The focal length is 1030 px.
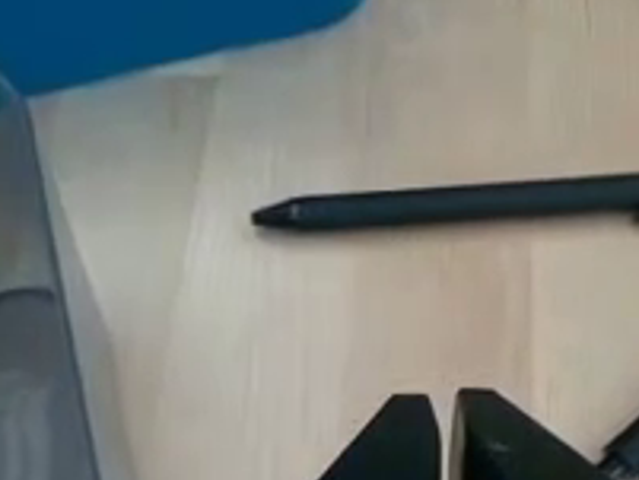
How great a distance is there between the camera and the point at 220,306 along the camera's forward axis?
0.273 meters

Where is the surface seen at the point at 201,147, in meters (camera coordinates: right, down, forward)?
(-0.034, -0.027, 0.302)

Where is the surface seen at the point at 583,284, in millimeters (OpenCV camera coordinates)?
(70, 12, 269)

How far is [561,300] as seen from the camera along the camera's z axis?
0.878ft

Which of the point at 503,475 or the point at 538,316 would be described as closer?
the point at 503,475

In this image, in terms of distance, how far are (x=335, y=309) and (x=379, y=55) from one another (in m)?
0.088

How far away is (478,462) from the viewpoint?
87 mm

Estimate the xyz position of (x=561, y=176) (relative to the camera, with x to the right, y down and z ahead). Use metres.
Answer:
(0.068, -0.018, 0.287)

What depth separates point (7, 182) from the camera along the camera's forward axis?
236mm

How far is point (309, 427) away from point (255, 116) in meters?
0.100

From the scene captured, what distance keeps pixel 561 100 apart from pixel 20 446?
0.178 m

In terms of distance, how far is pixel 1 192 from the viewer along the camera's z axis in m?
0.242

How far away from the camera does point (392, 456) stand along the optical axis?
86mm

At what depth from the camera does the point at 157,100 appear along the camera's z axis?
31.2cm

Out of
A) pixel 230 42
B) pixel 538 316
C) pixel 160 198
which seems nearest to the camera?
pixel 538 316

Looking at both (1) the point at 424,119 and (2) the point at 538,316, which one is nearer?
(2) the point at 538,316

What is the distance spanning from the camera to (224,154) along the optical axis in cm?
30.0

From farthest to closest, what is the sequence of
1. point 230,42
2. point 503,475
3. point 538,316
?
1. point 230,42
2. point 538,316
3. point 503,475

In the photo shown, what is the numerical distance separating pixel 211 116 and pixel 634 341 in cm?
13.7

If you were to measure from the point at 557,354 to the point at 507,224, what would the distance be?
0.133ft

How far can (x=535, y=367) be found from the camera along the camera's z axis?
258mm

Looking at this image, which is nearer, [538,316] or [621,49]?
[538,316]

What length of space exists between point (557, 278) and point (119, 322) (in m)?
0.117
